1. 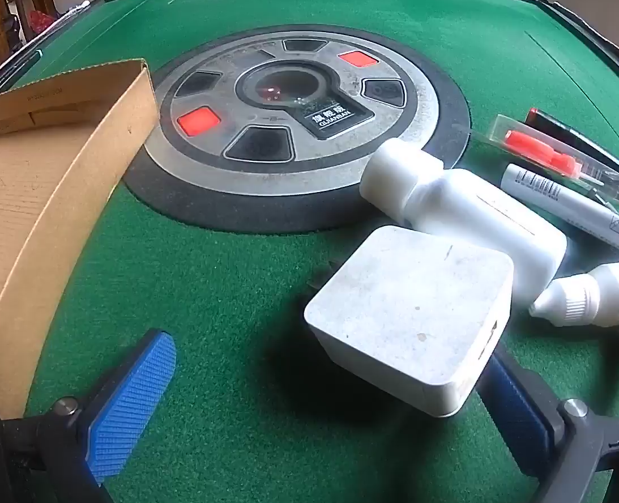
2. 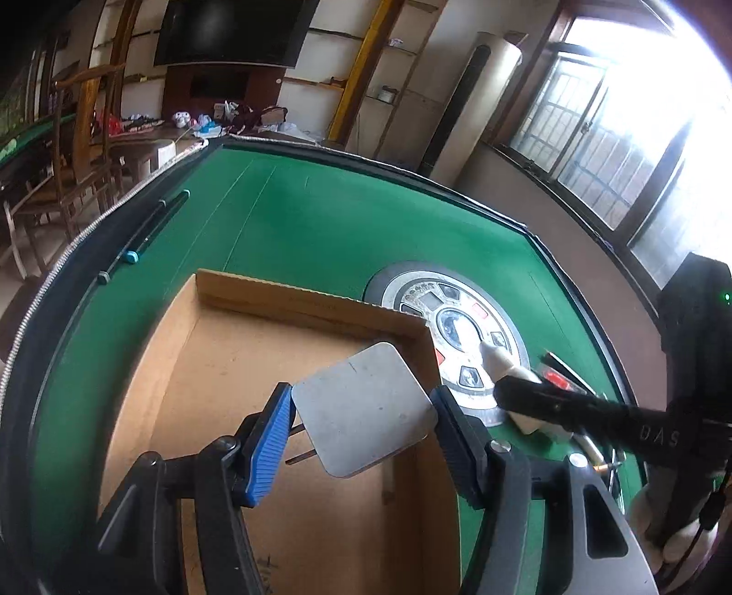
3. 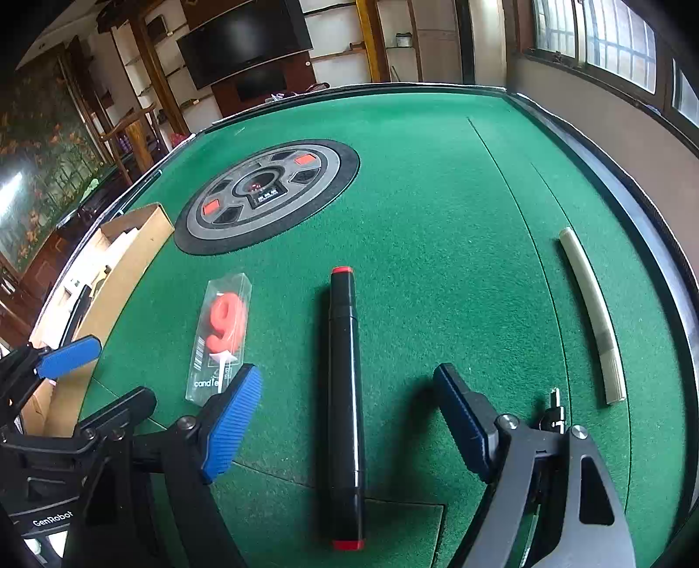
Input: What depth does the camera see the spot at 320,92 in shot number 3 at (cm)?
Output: Around 53.5 centimetres
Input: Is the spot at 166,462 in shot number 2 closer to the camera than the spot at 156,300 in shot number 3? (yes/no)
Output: Yes
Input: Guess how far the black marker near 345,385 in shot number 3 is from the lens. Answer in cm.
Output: Around 11.5 centimetres
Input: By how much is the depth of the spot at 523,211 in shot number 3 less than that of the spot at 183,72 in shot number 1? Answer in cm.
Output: 4.6 centimetres
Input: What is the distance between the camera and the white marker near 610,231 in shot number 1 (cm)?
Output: Around 11.0 centimetres
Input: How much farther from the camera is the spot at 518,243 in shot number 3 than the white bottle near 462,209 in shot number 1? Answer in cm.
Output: 5.2 centimetres
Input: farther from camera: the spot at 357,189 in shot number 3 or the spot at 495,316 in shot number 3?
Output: The spot at 357,189 in shot number 3
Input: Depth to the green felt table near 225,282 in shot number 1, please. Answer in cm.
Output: Around 13.0 centimetres
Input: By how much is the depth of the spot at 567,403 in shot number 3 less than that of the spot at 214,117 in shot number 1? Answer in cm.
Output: 9.3 centimetres
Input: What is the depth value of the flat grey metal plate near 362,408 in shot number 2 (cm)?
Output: Around 10.6 centimetres
